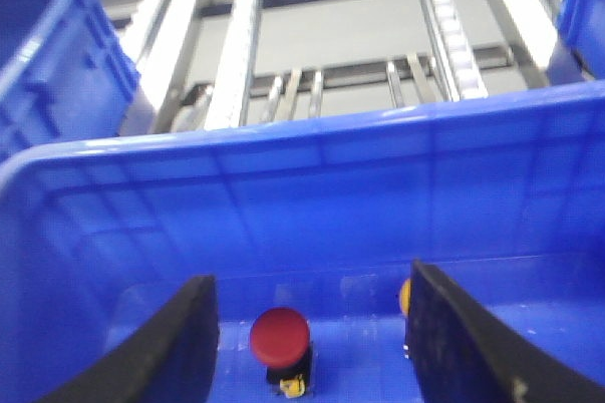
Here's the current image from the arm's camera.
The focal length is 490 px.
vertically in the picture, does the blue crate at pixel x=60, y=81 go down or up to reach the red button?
Down
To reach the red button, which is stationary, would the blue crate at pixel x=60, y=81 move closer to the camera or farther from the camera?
Closer
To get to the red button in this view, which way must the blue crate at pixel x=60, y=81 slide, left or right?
Right
